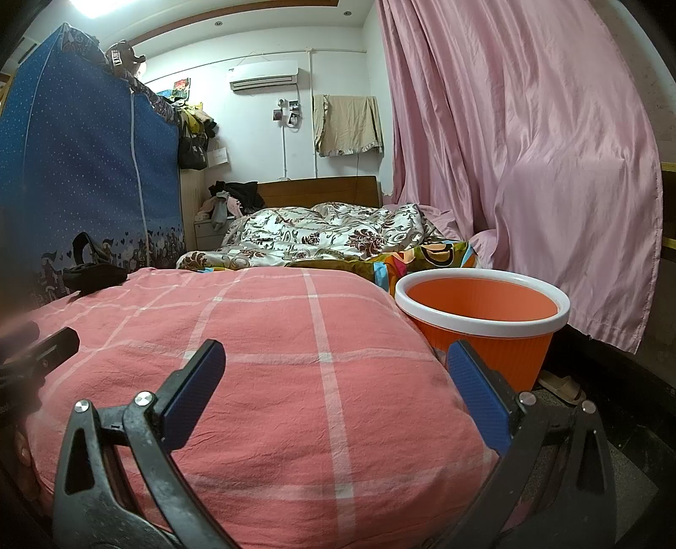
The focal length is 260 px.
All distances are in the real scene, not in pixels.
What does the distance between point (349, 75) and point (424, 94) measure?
1855 mm

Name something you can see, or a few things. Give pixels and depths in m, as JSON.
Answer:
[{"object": "orange bin", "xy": [482, 334], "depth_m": 0.225}]

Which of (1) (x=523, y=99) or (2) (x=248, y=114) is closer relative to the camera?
(1) (x=523, y=99)

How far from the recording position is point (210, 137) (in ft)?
7.919

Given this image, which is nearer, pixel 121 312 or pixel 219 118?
pixel 121 312

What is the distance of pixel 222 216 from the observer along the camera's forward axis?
2.210 metres

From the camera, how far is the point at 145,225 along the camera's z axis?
3.888 ft

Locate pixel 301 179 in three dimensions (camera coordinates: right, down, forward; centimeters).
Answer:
(-33.9, -95.2, 266.4)

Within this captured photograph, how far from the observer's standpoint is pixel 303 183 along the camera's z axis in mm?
2668

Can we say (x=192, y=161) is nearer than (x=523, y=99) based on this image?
No

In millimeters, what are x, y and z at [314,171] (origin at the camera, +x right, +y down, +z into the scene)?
(-198, -1067, 2712)

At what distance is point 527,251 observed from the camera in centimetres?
54.7

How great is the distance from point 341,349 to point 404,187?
2061mm

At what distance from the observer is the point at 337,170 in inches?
107.68

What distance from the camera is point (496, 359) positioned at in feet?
0.747

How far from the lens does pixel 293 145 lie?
2622 mm

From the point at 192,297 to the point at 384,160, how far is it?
272.5 centimetres

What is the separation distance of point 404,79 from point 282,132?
1572mm
